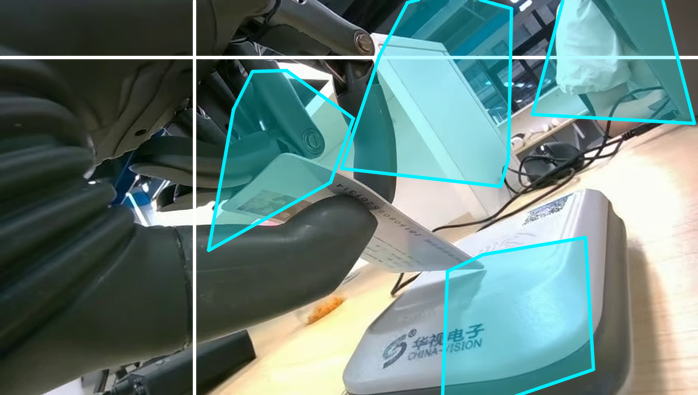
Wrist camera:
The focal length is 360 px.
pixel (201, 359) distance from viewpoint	40.0 centimetres
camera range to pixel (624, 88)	66.8 centimetres
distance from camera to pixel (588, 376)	7.7 centimetres
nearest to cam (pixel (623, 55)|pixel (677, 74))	Pixel (677, 74)
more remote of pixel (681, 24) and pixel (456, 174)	Pixel (456, 174)
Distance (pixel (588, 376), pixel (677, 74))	31.0 centimetres
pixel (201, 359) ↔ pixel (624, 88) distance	83.8 centimetres
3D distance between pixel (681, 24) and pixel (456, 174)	20.5 centimetres
